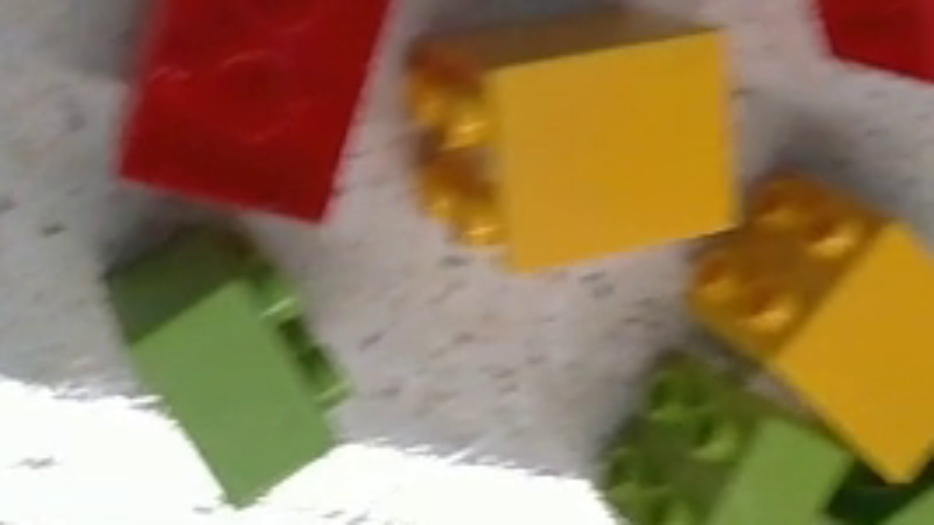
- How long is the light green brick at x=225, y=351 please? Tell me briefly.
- It's 3.9 cm long.
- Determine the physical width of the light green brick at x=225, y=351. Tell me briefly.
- About 2.4 cm.
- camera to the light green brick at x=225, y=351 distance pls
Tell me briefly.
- Estimated at 19.1 cm.
